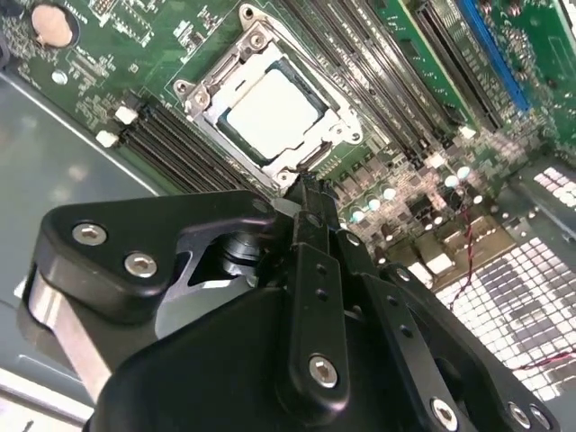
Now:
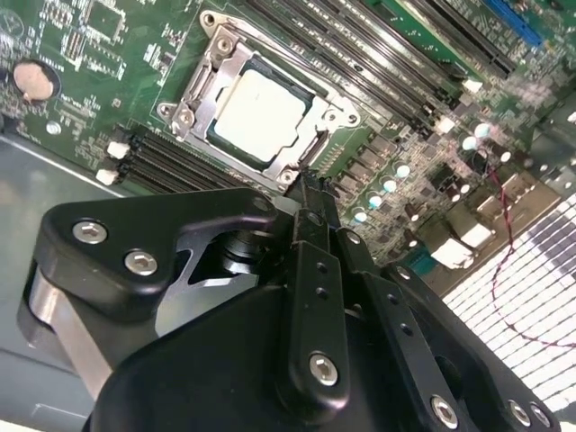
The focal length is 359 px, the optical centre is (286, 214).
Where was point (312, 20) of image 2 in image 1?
[343, 39]
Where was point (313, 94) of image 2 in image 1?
[327, 106]
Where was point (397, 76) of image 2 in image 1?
[404, 107]
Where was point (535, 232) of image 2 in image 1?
[490, 270]
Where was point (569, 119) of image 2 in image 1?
[535, 178]
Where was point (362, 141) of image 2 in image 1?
[359, 159]
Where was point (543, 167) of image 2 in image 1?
[504, 215]
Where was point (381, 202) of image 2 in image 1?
[362, 217]
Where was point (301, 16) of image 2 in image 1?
[334, 33]
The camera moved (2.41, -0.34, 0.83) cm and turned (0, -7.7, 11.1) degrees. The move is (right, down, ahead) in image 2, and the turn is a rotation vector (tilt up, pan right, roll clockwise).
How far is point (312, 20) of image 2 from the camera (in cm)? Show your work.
In image 1: (343, 39)
Lens distortion: small
Without the rotation = (343, 39) rotated by (0, 7.7, -11.1) degrees = (357, 22)
Parallax in x = 357 - 312 = 45 px
Pixels from centre = 357 - 286 = 71 px
Depth = (focal length * move right - pixels from centre * move ahead) / parallax = (359 * 2.41 - 71 * 0.83) / 45 = (865.19 - 58.93) / 45 = 806.26 / 45 = 17.9 cm
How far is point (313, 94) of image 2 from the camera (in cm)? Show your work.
In image 1: (327, 106)
Lens distortion: small
Without the rotation = (327, 106) rotated by (0, 7.7, -11.1) degrees = (354, 93)
Parallax in x = 354 - 313 = 41 px
Pixels from centre = 354 - 286 = 68 px
Depth = (focal length * move right - pixels from centre * move ahead) / parallax = (359 * 2.41 - 68 * 0.83) / 41 = (865.19 - 56.44) / 41 = 808.75 / 41 = 19.7 cm
